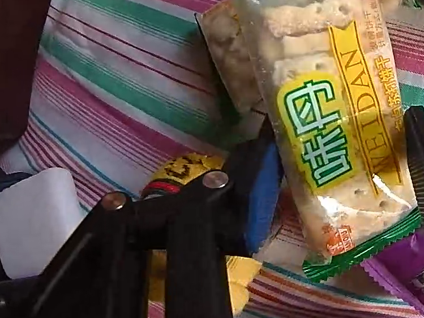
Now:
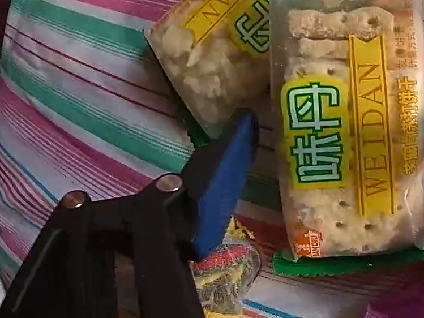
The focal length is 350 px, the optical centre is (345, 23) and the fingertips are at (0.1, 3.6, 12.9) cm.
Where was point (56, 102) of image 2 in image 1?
[98, 77]
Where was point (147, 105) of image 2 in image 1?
[189, 83]
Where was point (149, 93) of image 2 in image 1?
[192, 74]
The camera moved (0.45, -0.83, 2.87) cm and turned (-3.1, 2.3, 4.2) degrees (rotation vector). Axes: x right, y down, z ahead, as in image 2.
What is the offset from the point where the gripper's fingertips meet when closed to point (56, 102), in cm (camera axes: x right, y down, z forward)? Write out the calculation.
In image 1: (98, 77)
Lens distortion: too large to triangulate
Estimated depth ≈ 13.8 cm
Right of the camera ≈ -15.8 cm
Down from the camera ≈ 4.3 cm
From the fingertips = (right, down, depth) − fingertips = (-15.8, 4.3, 13.8) − (0.1, 3.6, 12.9) = (-15.9, 0.7, 0.9) cm
If I closed now, would that point be between the fingertips? no
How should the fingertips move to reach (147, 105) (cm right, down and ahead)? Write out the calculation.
In image 1: (189, 83)
Lens distortion: too large to triangulate
Estimated depth ≈ 13.6 cm
Right of the camera ≈ -8.9 cm
Down from the camera ≈ 3.7 cm
From the fingertips = (right, down, depth) − fingertips = (-8.9, 3.7, 13.6) − (0.1, 3.6, 12.9) = (-9.0, 0.1, 0.7) cm
If I closed now, would that point be between the fingertips? no
